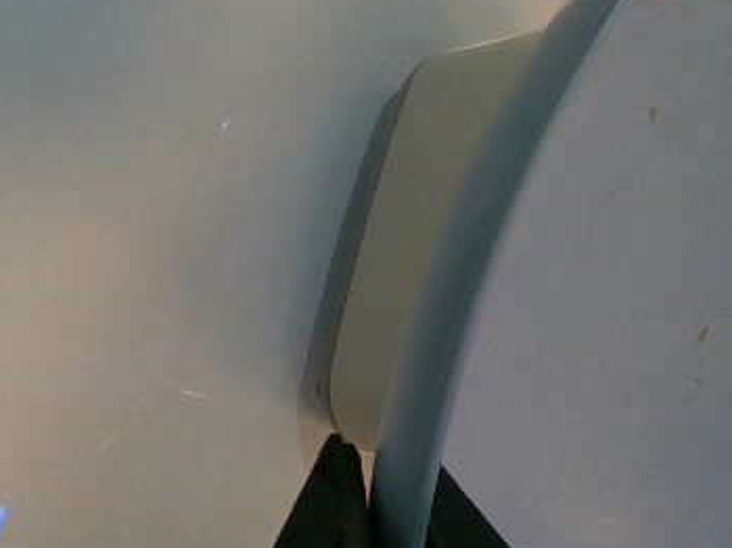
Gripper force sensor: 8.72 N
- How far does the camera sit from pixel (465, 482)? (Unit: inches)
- Approx. 4.7 inches
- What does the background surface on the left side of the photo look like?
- It is a plain, pale greyish surface with a few small light marks.
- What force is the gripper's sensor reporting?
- The gripper's force sensor is reporting 8.72 N.
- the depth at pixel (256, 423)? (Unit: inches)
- Approx. 16.9 inches
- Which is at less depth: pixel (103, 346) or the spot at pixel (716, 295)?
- The spot at pixel (716, 295)
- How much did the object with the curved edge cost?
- The photo doesn't show a price, so I can't tell what it cost.
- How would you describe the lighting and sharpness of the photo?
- Dim, soft lighting and slightly grainy
